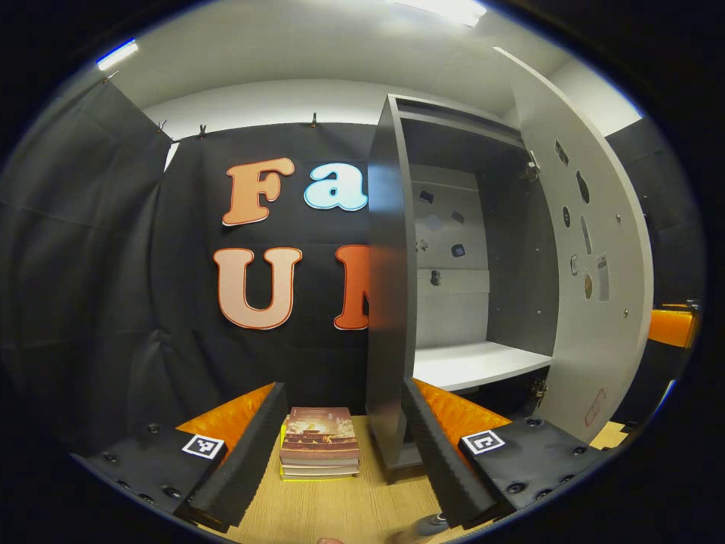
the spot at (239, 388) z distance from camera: 668 mm
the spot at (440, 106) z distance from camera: 392 mm
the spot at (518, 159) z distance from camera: 463 mm
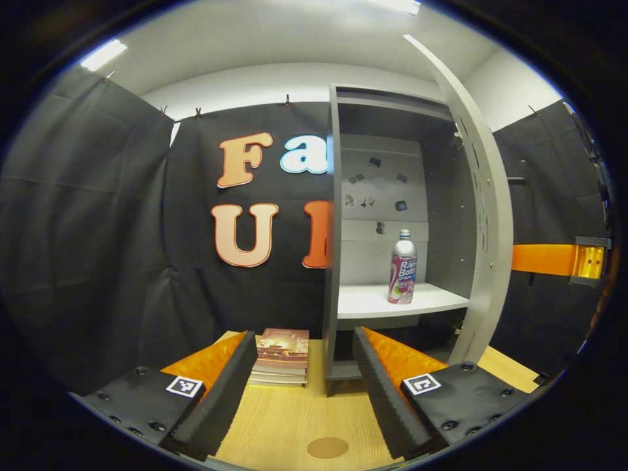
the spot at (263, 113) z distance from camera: 884 mm
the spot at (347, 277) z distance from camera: 678 mm
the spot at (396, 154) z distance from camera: 684 mm
